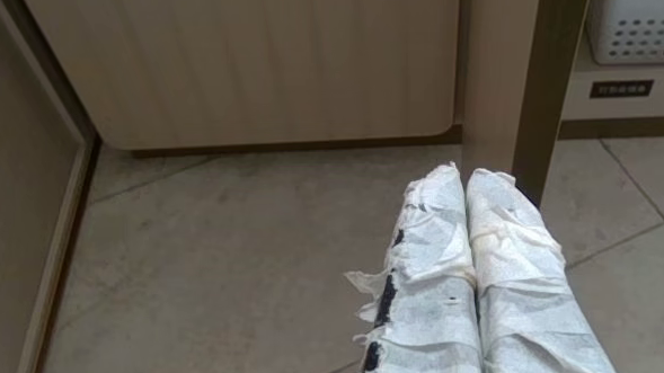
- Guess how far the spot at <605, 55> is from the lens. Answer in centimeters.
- I'd say 87.4 centimeters.
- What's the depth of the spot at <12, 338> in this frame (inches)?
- It's about 29.7 inches away.
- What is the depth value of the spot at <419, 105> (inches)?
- Roughly 33.2 inches.
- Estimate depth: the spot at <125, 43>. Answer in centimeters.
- Depth: 77.5 centimeters.
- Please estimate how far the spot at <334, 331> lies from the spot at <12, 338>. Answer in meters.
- ~0.324 meters
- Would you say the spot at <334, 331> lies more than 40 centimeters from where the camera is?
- yes
